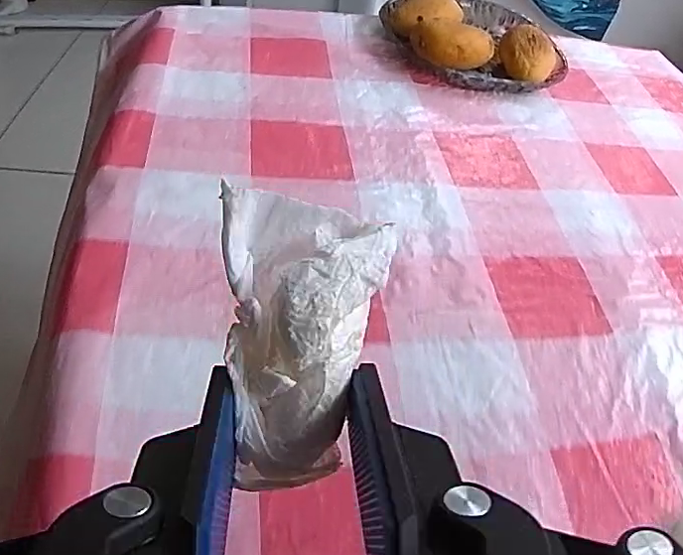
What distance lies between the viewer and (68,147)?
101.4 centimetres

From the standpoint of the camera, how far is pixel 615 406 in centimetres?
25.1

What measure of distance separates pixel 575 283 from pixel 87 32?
142.1cm

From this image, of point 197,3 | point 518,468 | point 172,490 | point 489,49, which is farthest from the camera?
point 197,3

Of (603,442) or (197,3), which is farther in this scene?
(197,3)

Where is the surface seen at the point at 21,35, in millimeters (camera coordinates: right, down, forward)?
(-799, -603, 1299)

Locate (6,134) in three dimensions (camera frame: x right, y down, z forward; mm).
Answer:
(-637, -267, 1019)

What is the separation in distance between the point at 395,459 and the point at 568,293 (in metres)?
0.233

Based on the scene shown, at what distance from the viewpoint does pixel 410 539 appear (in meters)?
0.076

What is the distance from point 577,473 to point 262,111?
273 millimetres

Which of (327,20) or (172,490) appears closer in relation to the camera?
(172,490)

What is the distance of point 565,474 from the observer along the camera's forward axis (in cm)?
22.4

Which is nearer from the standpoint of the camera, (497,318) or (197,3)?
(497,318)

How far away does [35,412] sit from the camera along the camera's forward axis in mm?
213

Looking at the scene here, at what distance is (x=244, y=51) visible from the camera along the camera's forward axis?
0.419 metres

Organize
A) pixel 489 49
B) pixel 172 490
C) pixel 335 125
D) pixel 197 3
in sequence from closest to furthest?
pixel 172 490 → pixel 335 125 → pixel 489 49 → pixel 197 3

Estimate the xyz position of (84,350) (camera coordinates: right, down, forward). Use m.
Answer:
(-0.102, 0.031, 0.229)

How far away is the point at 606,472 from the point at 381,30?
0.382 metres

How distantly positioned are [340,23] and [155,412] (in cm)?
37.2

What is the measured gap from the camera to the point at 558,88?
45.2cm

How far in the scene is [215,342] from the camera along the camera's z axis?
0.245 metres

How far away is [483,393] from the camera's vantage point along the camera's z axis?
0.812ft

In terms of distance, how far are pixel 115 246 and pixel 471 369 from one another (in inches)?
6.65
